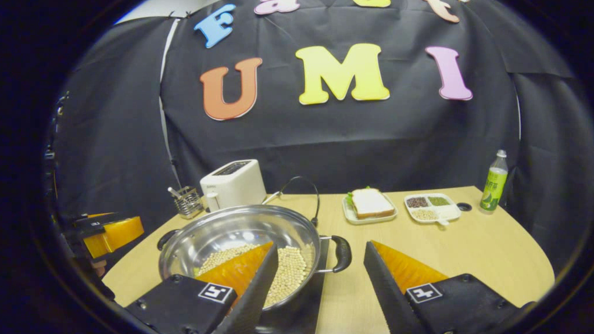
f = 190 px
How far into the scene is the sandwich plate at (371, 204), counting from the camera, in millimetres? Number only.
487
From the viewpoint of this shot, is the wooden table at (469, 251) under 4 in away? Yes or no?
no
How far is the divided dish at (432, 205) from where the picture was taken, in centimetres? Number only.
44.0
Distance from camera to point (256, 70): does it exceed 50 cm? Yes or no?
yes
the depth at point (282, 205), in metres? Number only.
0.614
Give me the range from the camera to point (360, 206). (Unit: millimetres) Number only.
484
